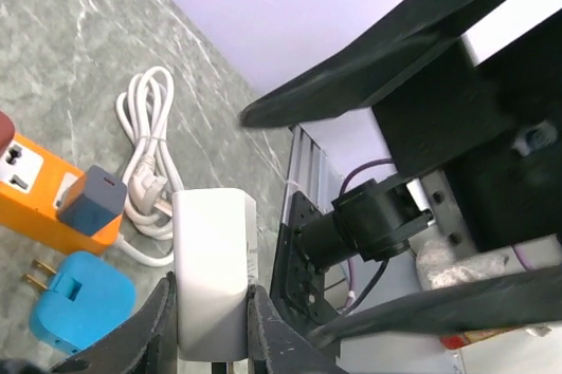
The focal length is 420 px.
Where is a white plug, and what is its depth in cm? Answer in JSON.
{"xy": [212, 264], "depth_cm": 13.7}
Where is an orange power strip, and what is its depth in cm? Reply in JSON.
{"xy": [41, 210], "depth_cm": 25.8}
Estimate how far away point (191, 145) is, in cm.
46.5
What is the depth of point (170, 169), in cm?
37.1
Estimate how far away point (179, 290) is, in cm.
14.0
